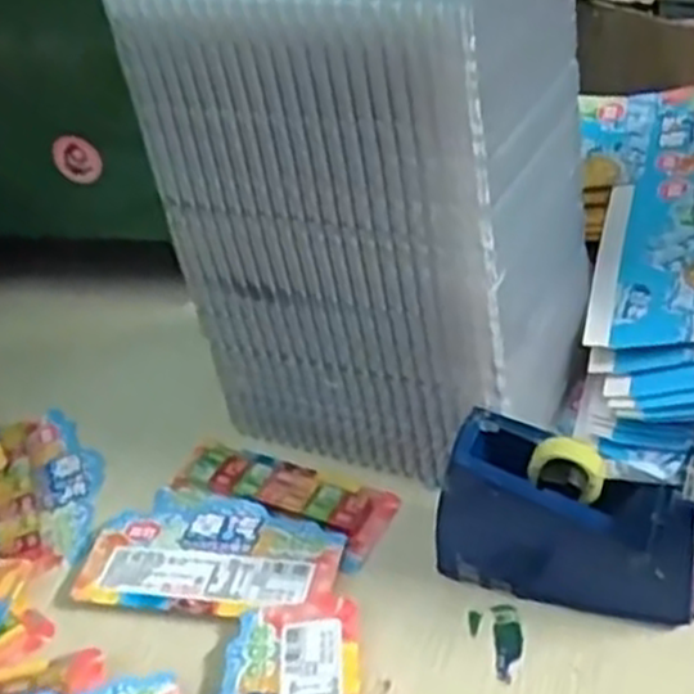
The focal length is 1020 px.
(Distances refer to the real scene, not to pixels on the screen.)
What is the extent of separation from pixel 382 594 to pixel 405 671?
0.156ft

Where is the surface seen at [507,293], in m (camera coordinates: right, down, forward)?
(0.095, -0.032, 0.599)

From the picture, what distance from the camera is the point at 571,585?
0.54 metres

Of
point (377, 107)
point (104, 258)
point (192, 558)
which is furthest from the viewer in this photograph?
point (104, 258)

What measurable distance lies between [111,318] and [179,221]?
0.856ft

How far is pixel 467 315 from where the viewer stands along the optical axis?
51.5cm

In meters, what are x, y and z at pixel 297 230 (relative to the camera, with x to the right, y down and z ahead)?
(-0.026, -0.061, 0.537)

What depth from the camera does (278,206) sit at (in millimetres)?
533

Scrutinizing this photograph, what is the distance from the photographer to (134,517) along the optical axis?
24.42 inches

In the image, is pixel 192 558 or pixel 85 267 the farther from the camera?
pixel 85 267

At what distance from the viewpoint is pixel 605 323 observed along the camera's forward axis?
2.098 feet

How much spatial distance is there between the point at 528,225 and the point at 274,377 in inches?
6.95

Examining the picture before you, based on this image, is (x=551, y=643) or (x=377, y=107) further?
(x=551, y=643)

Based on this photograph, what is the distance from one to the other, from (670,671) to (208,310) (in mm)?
321

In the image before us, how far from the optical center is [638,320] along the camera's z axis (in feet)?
2.08

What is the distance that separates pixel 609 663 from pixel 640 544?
0.07m

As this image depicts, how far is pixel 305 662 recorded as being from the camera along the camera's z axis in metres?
0.53

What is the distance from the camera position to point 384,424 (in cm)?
60.1

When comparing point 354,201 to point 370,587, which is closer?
point 354,201

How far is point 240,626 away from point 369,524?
0.315 feet

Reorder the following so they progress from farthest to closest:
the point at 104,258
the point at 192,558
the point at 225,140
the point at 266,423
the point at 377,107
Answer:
1. the point at 104,258
2. the point at 266,423
3. the point at 192,558
4. the point at 225,140
5. the point at 377,107

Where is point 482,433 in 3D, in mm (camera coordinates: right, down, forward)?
(71, 45, 531)

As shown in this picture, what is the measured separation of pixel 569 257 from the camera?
24.32 inches
